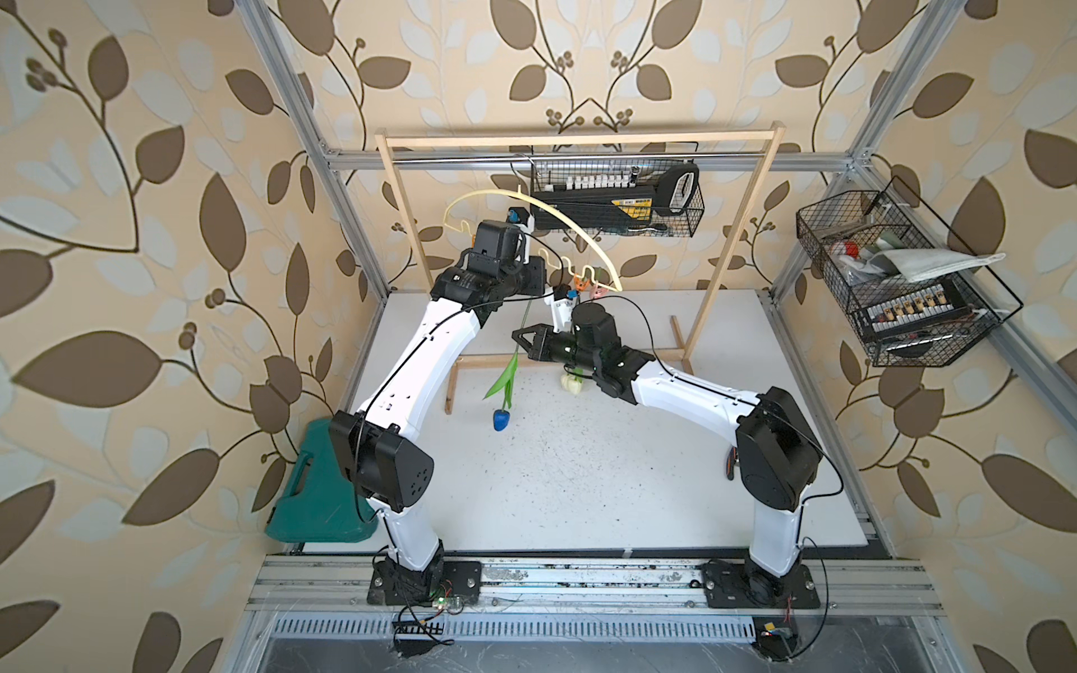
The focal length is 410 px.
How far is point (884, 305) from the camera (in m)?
0.721
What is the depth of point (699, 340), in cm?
100.9
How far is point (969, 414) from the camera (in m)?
0.691
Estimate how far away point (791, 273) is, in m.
1.181
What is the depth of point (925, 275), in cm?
62.9
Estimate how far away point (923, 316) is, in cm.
66.7
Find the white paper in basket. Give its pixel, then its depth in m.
(916, 263), 0.645 m
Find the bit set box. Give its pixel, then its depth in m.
(938, 302), 0.663 m
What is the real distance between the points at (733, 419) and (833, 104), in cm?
75.9
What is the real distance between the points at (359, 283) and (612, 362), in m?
0.805
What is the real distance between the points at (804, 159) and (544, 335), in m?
0.728
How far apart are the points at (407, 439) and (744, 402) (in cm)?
41.2
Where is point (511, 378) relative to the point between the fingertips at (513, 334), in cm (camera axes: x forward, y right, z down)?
-0.4, -0.4, 8.6
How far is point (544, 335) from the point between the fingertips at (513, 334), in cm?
11.3
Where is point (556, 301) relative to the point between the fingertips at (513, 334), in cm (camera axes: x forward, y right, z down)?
-5.9, 8.6, -6.1
